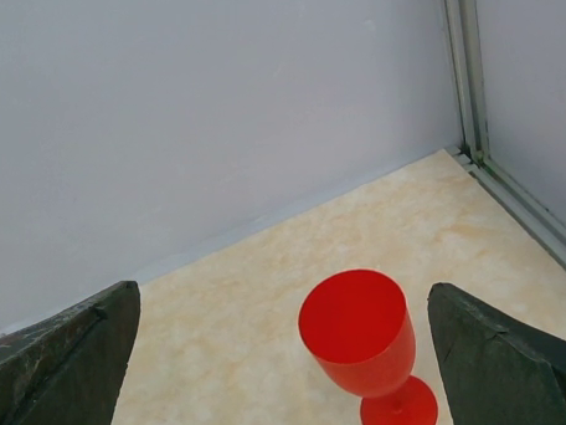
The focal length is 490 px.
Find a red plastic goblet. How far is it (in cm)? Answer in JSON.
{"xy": [355, 326], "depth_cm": 40.2}
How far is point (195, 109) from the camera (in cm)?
62.2
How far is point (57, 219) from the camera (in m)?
0.67
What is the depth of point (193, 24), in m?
0.56
